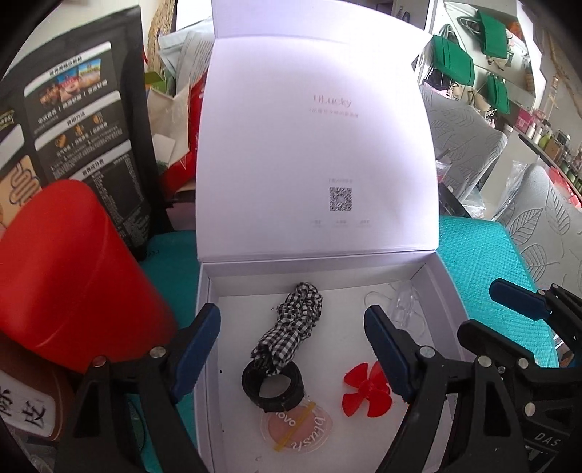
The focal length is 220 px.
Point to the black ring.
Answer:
(273, 385)

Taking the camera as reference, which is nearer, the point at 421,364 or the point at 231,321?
the point at 421,364

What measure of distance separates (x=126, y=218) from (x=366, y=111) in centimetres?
24.6

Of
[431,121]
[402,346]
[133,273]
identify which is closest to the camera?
[402,346]

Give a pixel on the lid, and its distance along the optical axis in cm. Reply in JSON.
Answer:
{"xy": [316, 145], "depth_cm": 16.3}

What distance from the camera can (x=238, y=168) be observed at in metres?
0.157

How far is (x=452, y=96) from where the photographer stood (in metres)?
1.197

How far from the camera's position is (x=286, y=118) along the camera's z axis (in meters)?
0.158

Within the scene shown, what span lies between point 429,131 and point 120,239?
28.4 centimetres

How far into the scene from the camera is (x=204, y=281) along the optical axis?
6.28 inches

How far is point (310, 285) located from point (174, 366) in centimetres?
14.5

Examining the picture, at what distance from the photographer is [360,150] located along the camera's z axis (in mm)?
168

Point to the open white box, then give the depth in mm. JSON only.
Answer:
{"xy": [339, 321], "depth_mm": 197}

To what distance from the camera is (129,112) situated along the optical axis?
0.129m

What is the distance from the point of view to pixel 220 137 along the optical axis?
15.3 centimetres

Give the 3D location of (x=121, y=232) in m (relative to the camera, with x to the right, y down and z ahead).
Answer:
(-0.164, -0.013, 0.172)

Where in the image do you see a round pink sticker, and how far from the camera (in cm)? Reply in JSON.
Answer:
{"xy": [297, 428], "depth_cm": 12.4}

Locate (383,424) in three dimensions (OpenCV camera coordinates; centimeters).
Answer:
(8.1, 15.3, 13.3)

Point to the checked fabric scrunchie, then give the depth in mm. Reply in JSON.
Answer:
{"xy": [291, 323], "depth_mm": 159}

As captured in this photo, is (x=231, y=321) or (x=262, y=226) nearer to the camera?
(x=262, y=226)

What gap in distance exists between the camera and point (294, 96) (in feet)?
0.515

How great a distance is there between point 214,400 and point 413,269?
0.732 ft

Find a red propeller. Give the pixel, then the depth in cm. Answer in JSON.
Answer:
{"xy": [365, 394], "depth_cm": 13.6}
